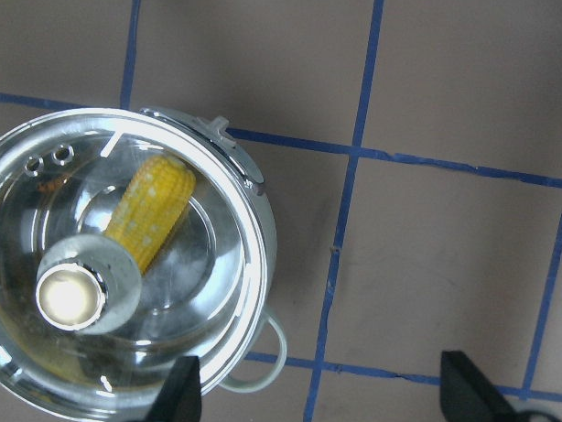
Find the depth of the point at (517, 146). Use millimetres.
445 mm.
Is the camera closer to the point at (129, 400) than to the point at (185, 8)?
Yes.
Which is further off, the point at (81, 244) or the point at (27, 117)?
The point at (27, 117).
